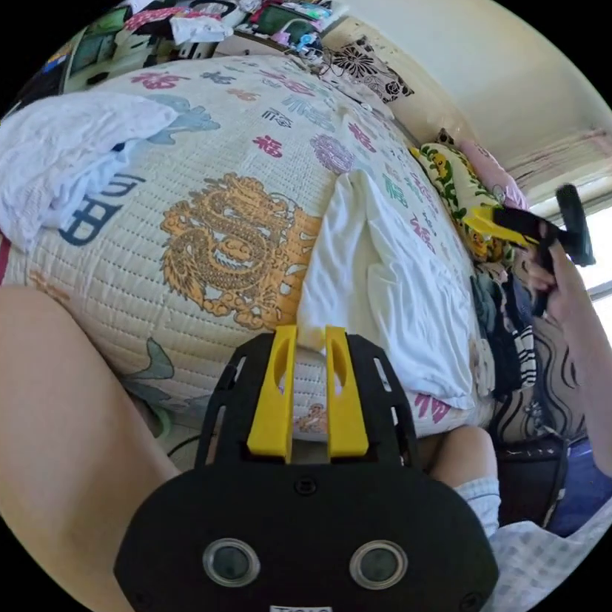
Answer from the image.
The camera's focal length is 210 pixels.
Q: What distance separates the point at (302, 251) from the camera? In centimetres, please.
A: about 19.9 centimetres
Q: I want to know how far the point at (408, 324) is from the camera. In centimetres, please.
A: about 25.4 centimetres
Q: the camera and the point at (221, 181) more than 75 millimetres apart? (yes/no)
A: yes
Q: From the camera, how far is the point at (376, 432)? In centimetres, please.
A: about 6.1 centimetres
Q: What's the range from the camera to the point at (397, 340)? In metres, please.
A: about 0.233 metres
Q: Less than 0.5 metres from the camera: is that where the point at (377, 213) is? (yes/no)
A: yes
